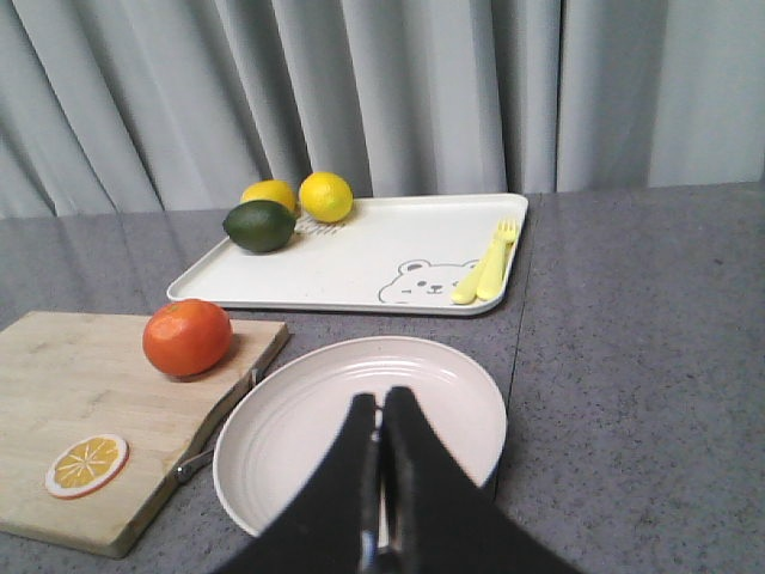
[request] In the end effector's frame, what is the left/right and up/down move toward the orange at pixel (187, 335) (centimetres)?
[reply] 16.0 to the left, 14.3 down
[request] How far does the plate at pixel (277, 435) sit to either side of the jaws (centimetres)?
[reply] 7.9 to the left
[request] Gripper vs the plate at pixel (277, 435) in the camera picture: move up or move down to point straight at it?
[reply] down
